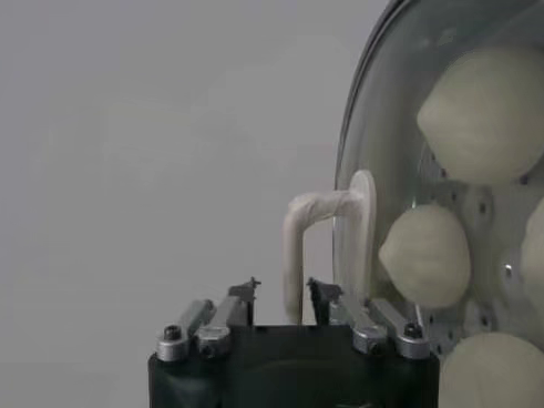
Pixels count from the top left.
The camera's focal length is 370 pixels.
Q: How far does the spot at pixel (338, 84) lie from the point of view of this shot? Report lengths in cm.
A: 48.4 centimetres
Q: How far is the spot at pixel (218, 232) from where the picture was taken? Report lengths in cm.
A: 48.2 centimetres
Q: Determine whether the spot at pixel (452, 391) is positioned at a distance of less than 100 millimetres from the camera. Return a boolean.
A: false
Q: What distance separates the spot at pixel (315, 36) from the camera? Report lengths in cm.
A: 47.6 centimetres
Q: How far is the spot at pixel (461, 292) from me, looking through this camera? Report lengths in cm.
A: 24.8 centimetres
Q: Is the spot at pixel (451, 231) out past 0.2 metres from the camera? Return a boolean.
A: true
